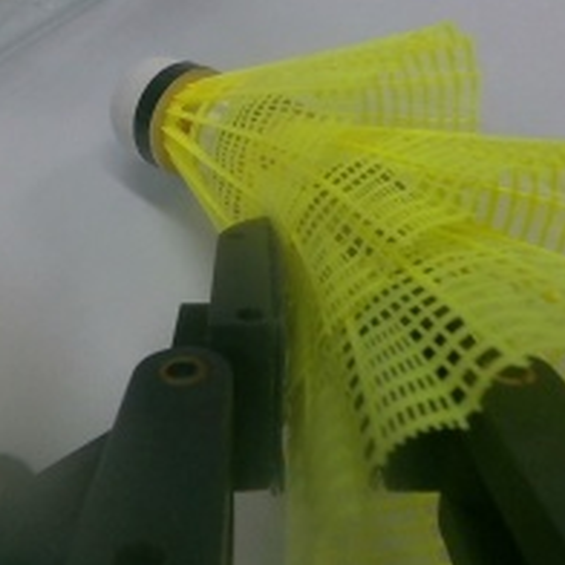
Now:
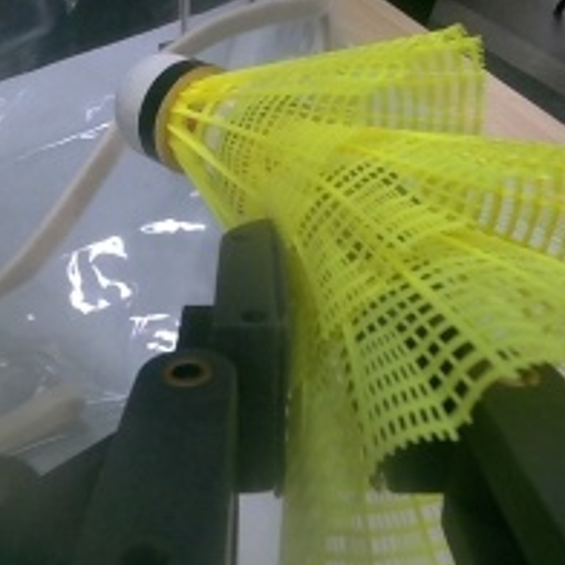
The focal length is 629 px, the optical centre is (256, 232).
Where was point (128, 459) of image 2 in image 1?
on the gripper
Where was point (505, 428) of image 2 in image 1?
on the gripper
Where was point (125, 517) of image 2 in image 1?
on the gripper
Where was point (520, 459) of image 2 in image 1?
on the gripper
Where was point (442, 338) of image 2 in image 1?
on the gripper
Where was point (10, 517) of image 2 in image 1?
on the gripper
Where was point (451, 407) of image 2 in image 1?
on the gripper
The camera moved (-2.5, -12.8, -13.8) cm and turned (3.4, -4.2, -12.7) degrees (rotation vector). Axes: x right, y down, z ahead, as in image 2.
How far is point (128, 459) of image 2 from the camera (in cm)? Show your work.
Same point in image 1: it moves with the camera, so can't triangulate
Estimated depth ~ 5.7 cm
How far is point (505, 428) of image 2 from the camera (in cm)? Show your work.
Same point in image 1: it moves with the camera, so can't triangulate
Estimated depth ~ 6.1 cm
